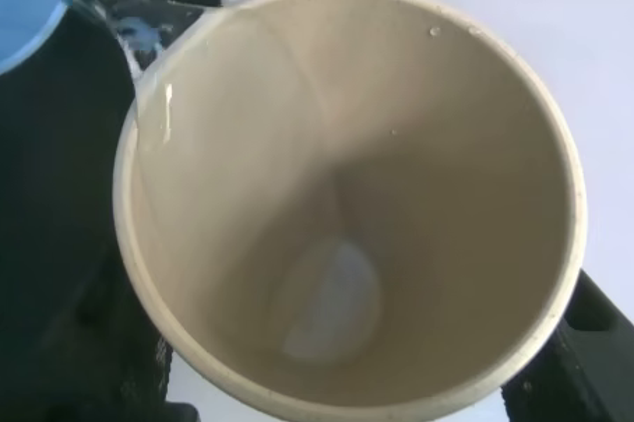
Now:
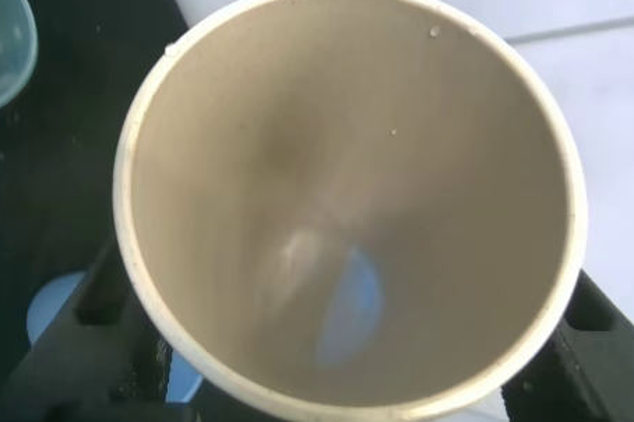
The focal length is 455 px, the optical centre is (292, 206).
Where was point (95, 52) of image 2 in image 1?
out of view
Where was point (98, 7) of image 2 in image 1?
out of view
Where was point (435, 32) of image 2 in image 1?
on the gripper
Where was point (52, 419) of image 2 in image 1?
on the gripper
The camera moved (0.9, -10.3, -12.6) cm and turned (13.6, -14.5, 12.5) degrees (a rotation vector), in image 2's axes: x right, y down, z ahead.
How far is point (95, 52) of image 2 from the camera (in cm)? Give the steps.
Match in image 1: out of view, so can't triangulate
Depth by eye ≈ 30.1 cm
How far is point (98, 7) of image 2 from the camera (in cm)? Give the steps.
Match in image 1: out of view, so can't triangulate
Depth by eye ≈ 30.1 cm
